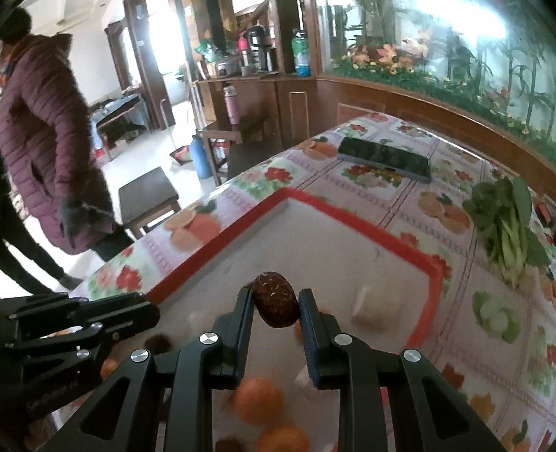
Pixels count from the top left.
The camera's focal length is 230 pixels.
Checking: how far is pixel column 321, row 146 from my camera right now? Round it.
It's roughly 38 cm from the lens.

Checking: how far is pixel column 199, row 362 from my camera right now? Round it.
It's roughly 6 cm from the lens.

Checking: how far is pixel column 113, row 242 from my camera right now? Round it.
It's roughly 67 cm from the lens.

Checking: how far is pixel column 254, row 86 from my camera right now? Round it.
It's roughly 124 cm from the lens.

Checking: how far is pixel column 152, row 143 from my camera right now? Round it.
It's roughly 265 cm from the lens.

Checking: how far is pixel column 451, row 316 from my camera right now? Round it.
It's roughly 16 cm from the lens.

